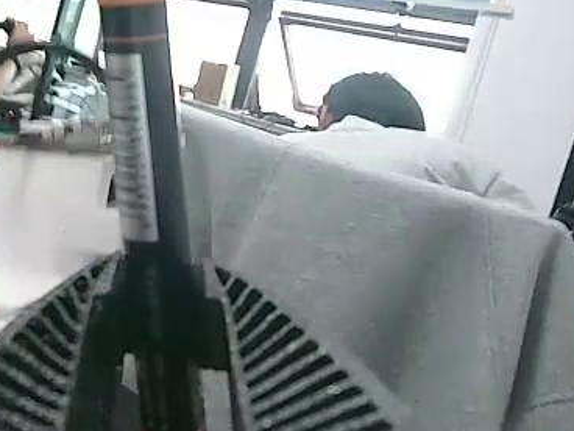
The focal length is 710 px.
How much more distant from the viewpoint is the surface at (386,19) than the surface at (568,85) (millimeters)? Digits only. 244
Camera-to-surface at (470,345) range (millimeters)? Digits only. 626
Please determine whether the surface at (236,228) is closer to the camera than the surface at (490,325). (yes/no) no
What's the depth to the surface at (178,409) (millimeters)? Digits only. 135
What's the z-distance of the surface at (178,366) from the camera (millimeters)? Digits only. 132
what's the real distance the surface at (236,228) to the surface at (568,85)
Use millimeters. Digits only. 1054
